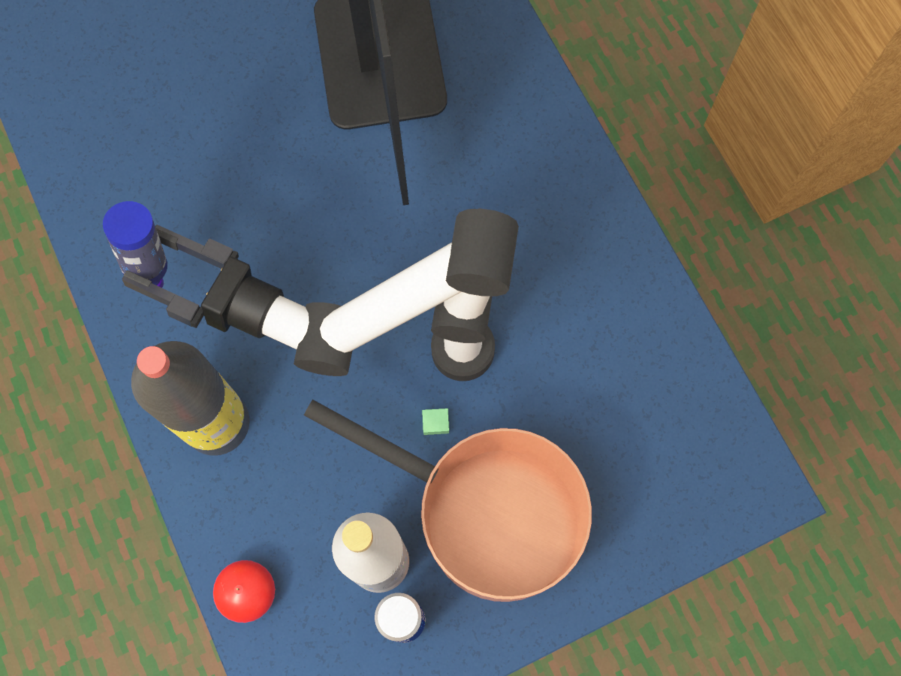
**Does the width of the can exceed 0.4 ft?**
no

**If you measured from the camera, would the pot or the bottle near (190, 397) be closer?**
the bottle

